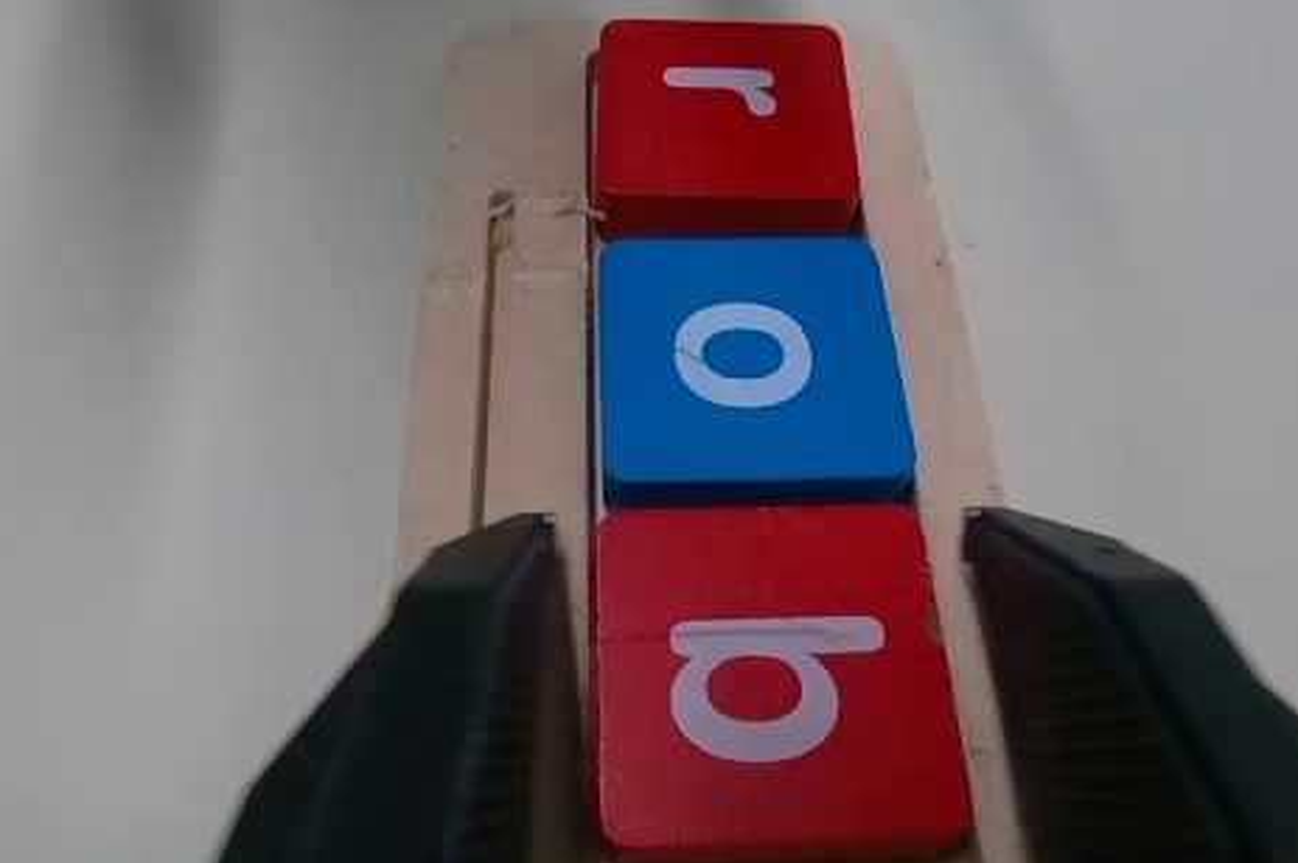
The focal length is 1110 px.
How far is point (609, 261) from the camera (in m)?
0.11
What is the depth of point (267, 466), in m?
0.12
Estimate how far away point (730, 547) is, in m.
0.10
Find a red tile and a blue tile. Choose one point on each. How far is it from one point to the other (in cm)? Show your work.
Red tile: at (769, 668), depth ~ 9.3 cm
Blue tile: at (752, 388), depth ~ 10.6 cm
Offset across the image ~ 2.4 cm
Depth offset = 10.6 - 9.3 = 1.3 cm
Distance = sqrt(offset across the image**2 + depth offset**2) = sqrt(2.4**2 + 1.3**2) = 2.7 cm
